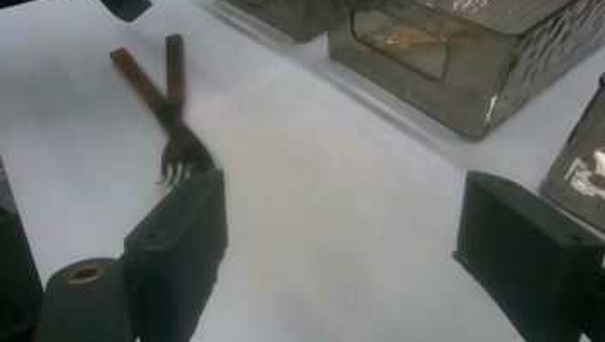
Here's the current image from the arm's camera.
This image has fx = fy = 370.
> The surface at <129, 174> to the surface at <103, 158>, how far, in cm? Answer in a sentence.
The distance of the surface at <129, 174> from the surface at <103, 158> is about 2.8 cm.
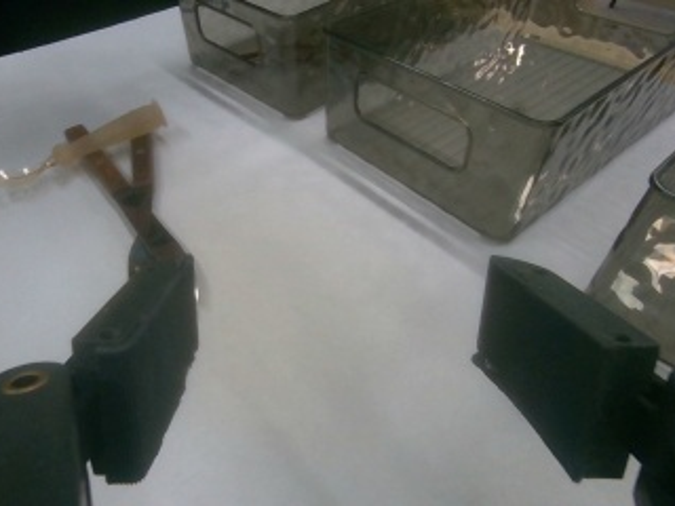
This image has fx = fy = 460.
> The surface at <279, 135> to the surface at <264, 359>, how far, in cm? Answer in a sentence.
The distance of the surface at <279, 135> from the surface at <264, 359> is about 18.4 cm.
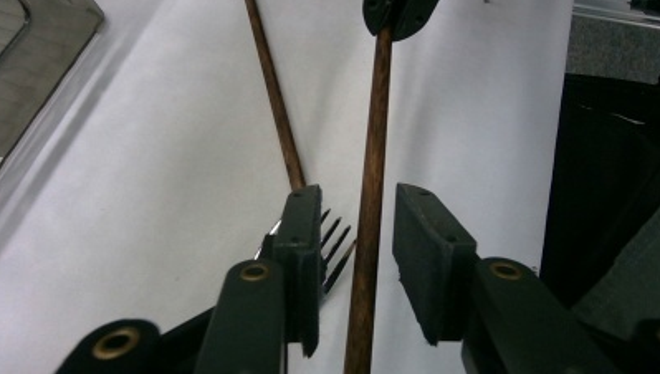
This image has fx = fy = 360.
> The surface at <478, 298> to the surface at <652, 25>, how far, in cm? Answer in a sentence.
The distance of the surface at <478, 298> from the surface at <652, 25> is about 127.5 cm.
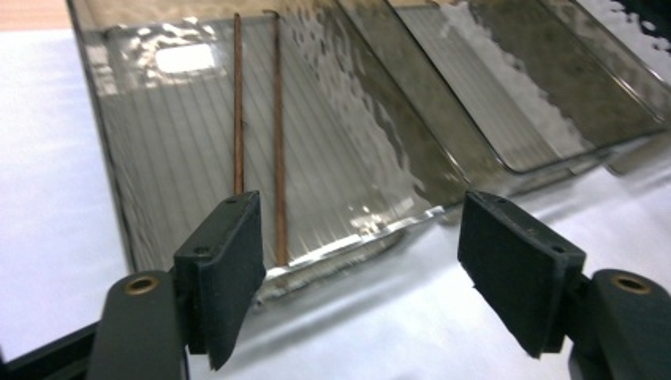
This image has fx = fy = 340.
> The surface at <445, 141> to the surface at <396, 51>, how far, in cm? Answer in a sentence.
The distance of the surface at <445, 141> from the surface at <396, 51> is about 7.7 cm.
